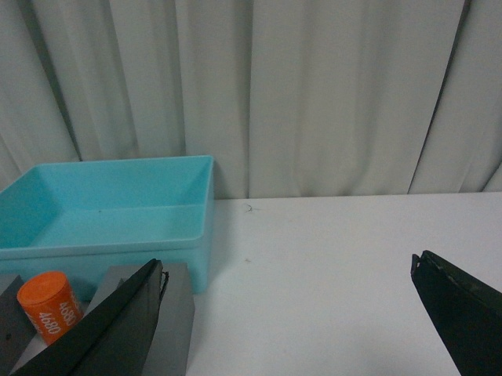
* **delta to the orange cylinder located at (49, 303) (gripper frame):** 8.6 inches to the left, 7.5 inches down, 5.6 inches forward.
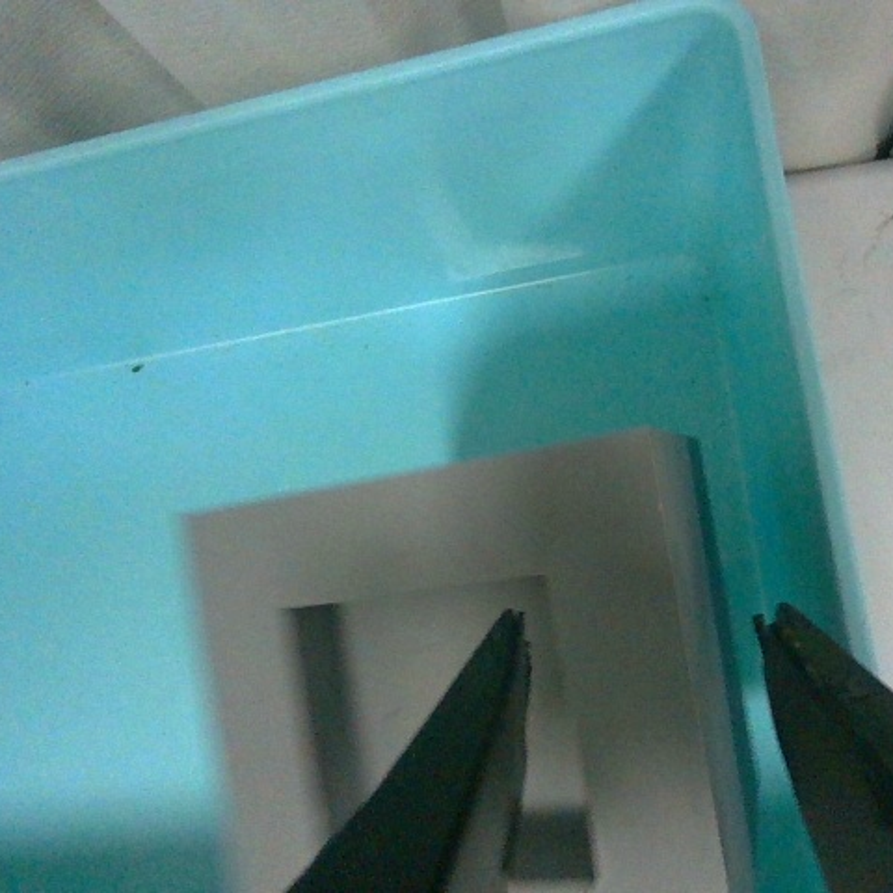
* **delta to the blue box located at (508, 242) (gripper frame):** 0.9 inches to the left, 0.4 inches up, 6.2 inches forward.
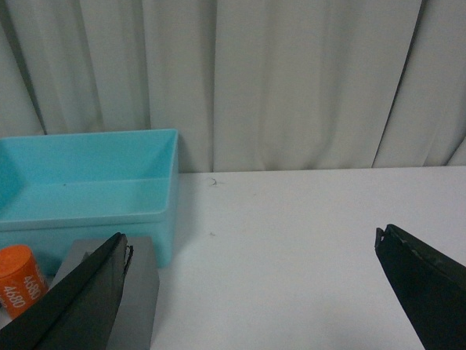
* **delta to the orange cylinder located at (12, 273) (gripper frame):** 8.6 inches to the left, 7.3 inches down, 5.6 inches forward.
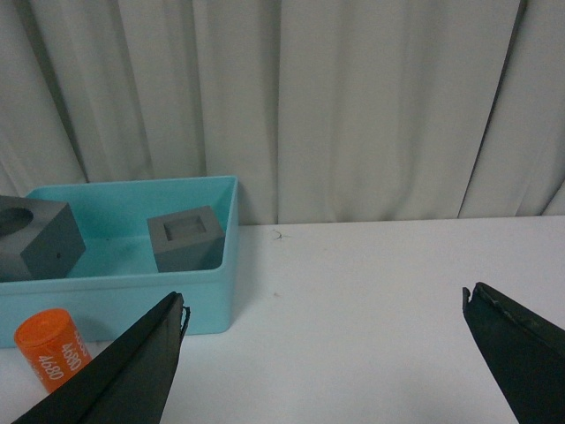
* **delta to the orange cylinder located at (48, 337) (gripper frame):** 8.7 inches to the left, 7.2 inches down, 5.6 inches forward.
